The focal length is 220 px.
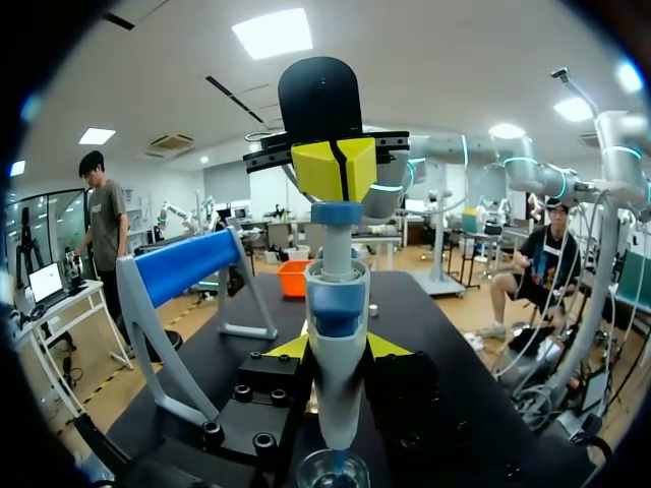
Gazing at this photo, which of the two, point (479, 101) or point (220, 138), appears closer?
point (479, 101)

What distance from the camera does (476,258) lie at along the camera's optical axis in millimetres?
3795

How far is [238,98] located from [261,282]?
2.66m

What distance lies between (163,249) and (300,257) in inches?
147.36

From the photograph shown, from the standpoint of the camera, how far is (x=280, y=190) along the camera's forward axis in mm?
5335

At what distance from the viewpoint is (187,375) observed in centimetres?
19.6

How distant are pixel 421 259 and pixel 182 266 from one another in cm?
426.3

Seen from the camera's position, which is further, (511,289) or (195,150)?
(195,150)

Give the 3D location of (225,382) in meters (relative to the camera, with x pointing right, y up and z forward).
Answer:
(-0.213, -0.246, 0.322)

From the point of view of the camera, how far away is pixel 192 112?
203.3cm

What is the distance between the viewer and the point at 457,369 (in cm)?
33.6

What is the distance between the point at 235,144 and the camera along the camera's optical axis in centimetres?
377.1

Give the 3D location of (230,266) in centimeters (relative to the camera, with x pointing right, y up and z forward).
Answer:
(-148.5, -17.2, 277.3)

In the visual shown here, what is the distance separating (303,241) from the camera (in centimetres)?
429.5

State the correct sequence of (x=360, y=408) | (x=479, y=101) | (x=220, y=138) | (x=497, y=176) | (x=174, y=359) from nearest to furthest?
(x=174, y=359)
(x=360, y=408)
(x=479, y=101)
(x=220, y=138)
(x=497, y=176)

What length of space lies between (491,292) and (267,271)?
10.539 ft

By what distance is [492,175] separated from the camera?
4968 millimetres

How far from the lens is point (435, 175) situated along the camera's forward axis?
5.05 meters

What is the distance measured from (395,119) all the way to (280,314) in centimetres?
392.2

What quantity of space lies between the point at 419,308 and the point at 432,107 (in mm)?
3384

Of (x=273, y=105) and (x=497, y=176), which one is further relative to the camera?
(x=497, y=176)

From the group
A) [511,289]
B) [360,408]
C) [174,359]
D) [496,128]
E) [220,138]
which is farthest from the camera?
[220,138]

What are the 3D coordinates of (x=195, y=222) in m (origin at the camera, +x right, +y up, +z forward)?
(-2.020, 0.468, 2.611)
